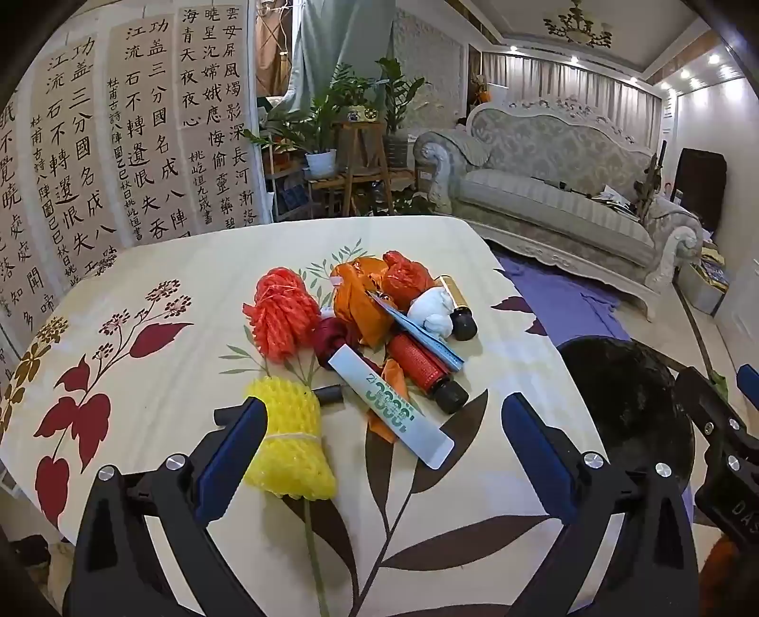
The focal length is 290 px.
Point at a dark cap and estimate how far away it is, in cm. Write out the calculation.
Position in the image: (451, 397)
Endpoints: (440, 407), (461, 386)
Apparent size = sqrt((461 - 440)^2 + (407 - 386)^2) = 30 px
Physical size ≈ 2.0 cm
Distance = focal length * physical size / apparent size = 290 * 2.0 / 30 = 19.3 cm
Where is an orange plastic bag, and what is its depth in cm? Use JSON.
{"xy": [407, 279], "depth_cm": 24.7}
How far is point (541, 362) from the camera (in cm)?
22.1
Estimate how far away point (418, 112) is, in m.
2.781
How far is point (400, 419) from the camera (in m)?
0.163
